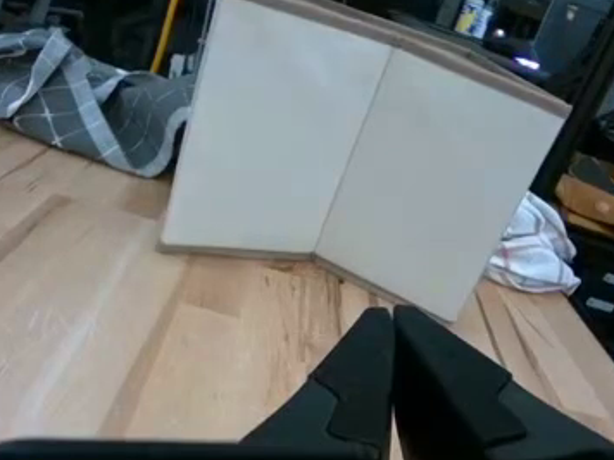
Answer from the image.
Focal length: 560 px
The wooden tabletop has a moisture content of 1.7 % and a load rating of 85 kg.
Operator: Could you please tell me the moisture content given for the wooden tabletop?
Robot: The wooden tabletop's moisture content is given as 1.7 %.
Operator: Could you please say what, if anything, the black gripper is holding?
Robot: Nothing
Operator: Where along the depth axis is the spot at pixel (125, 188), counting from the camera in centimeters? Leave out the unit.
Robot: 52.6
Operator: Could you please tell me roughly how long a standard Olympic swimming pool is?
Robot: 50 metres
Operator: Can you tell me which is farther away, the spot at pixel (2, 190) or the spot at pixel (506, 302)?
Robot: spot at pixel (506, 302)
Operator: farther from camera: the spot at pixel (290, 305) or the spot at pixel (14, 62)?
Robot: spot at pixel (14, 62)
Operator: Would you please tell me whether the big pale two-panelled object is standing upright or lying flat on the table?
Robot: It is standing upright on the table.
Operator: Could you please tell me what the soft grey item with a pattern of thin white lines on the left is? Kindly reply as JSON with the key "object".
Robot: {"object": "cloth"}
Operator: Tell me the distance from the camera to the spot located at (354, 162). (Unit: centimeters) Leave out the unit.
Robot: 47.3
